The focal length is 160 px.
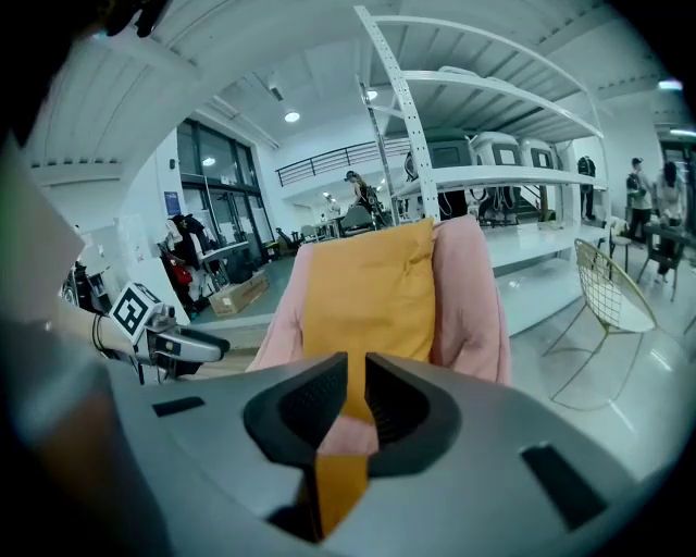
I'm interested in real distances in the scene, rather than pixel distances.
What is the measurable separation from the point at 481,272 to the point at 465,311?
0.295ft

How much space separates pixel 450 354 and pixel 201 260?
10.681ft

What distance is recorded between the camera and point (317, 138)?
474.4 cm

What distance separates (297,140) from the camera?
4.789 meters

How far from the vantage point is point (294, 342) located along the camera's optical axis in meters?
0.481

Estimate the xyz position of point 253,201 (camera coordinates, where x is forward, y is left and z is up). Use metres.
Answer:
(4.716, 3.306, 2.452)

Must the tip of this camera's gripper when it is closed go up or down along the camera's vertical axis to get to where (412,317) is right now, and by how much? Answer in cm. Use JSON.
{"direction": "down", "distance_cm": 3.3}

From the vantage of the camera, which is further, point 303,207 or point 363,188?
point 303,207

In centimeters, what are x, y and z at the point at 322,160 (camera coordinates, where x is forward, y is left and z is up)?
(510.2, 109.2, 409.8)

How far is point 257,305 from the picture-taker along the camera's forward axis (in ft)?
5.707

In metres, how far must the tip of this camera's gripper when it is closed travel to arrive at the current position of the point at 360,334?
0.246

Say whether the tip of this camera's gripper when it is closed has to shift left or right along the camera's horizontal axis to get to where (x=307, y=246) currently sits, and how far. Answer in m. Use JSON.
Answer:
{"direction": "left", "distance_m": 0.175}

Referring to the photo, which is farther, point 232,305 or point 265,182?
point 265,182

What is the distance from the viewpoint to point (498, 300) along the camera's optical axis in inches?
10.24

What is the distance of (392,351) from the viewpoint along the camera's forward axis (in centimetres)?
30.7

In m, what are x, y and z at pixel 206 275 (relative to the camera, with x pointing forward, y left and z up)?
(2.362, 2.638, -0.010)

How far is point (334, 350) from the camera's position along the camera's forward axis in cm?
36.2

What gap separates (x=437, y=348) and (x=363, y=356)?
0.180 meters

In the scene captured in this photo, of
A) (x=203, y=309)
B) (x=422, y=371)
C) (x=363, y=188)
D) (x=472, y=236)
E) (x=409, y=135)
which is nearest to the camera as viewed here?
(x=422, y=371)

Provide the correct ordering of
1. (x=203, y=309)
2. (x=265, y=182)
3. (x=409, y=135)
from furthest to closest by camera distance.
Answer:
(x=265, y=182) → (x=203, y=309) → (x=409, y=135)

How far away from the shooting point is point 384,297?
34.2 cm

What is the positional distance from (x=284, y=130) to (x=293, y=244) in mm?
4091

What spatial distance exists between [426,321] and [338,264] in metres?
0.251

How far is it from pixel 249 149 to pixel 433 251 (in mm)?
7085

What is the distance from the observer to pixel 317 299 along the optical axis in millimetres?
432

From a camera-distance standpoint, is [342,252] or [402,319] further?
[342,252]

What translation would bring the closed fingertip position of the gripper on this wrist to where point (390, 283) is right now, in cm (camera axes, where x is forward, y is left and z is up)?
(24.0, -8.8, 3.5)
